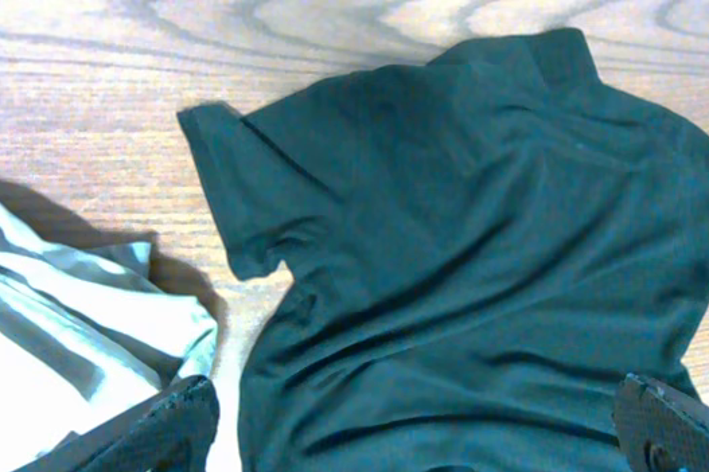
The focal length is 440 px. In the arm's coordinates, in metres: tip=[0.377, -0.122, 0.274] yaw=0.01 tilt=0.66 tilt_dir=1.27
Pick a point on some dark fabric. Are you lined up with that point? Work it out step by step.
Dark fabric: at (509, 219)
Where the gripper would land, going straight down: (338, 338)
Error right in the picture ≈ 0.154 m
Error up in the picture ≈ 0.108 m
Picture right, in the arm's axes = (cos(yaw), sin(yaw)) = (cos(0.01), sin(0.01)) = (1.000, 0.010)
Picture up, in the arm's axes = (-sin(yaw), cos(yaw)) = (-0.010, 1.000)
Move = error right × picture right + error up × picture up = 0.154 × (1.000, 0.010) + 0.108 × (-0.010, 1.000) = (0.153, 0.110) m
New position = tip + move = (0.377, -0.122) + (0.153, 0.110) = (0.530, -0.012) m
Length of the move = √(0.153² + 0.110²) = 0.188 m
Lined up (within 0.02 m)? 0.188 ≥ 0.02, so no
